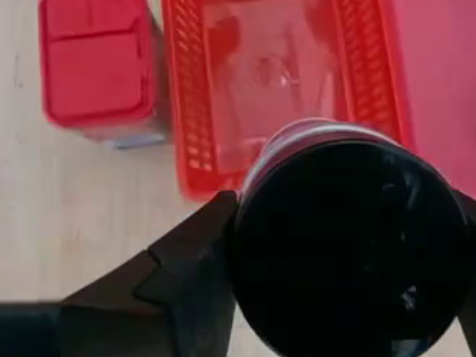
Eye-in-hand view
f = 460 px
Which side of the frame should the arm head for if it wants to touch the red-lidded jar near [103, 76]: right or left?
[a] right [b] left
b
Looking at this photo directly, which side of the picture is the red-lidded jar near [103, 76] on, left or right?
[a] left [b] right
a
